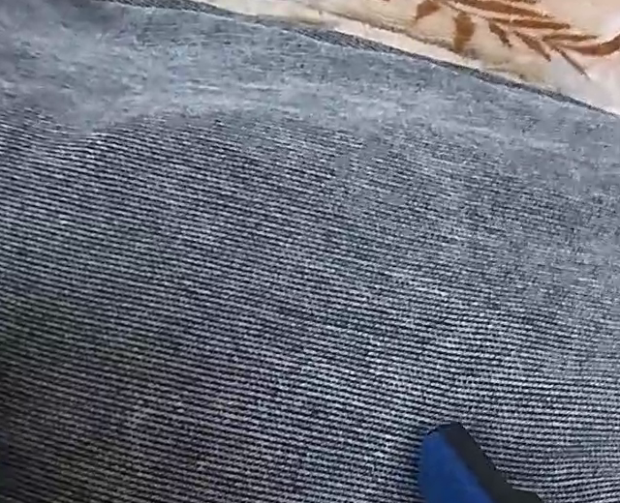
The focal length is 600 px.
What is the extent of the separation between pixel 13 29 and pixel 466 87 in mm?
134

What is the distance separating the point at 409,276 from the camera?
4.93 inches

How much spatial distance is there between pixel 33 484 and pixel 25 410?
1.5 cm

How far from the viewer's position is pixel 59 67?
144 millimetres

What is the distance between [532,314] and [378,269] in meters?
0.036

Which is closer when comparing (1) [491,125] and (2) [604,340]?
(2) [604,340]

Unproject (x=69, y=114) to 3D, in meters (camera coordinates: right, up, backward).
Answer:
(-0.057, 0.033, -0.132)

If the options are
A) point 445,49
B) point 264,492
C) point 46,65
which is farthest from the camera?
point 445,49

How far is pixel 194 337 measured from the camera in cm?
11.2

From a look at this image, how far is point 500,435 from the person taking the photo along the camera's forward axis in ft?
0.360

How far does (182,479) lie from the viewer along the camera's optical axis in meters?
0.098

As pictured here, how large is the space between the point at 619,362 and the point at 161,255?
103 millimetres

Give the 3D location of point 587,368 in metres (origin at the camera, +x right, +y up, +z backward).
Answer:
(0.062, -0.024, -0.118)

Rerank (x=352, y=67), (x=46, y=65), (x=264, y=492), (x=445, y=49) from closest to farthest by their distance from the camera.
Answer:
1. (x=264, y=492)
2. (x=46, y=65)
3. (x=352, y=67)
4. (x=445, y=49)

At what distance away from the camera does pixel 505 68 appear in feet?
0.690

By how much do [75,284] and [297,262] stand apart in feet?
0.150

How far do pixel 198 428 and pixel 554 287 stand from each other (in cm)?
8.3

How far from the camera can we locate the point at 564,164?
0.147 metres

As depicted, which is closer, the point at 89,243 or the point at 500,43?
the point at 89,243

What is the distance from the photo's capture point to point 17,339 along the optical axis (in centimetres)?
10.6

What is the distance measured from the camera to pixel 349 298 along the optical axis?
0.398 ft

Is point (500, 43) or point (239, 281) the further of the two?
point (500, 43)

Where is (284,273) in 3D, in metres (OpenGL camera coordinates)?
(-0.005, -0.004, -0.122)
